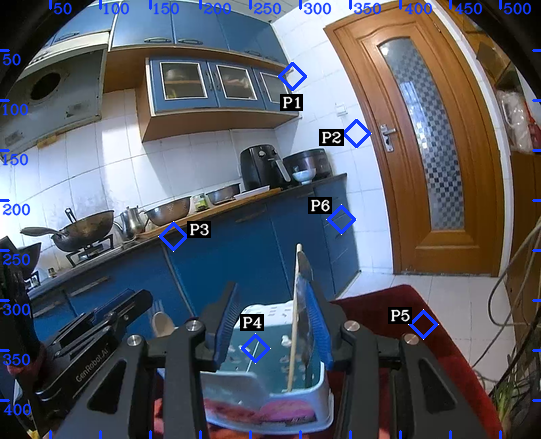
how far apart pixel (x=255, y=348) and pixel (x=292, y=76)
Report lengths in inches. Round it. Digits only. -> 72
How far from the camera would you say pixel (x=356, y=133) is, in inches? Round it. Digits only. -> 48
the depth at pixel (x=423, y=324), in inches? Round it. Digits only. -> 10
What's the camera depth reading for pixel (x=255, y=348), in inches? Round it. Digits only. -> 8
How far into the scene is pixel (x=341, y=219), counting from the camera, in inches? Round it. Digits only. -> 54
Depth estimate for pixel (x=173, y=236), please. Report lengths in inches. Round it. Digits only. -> 25
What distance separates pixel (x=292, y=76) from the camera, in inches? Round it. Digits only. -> 52
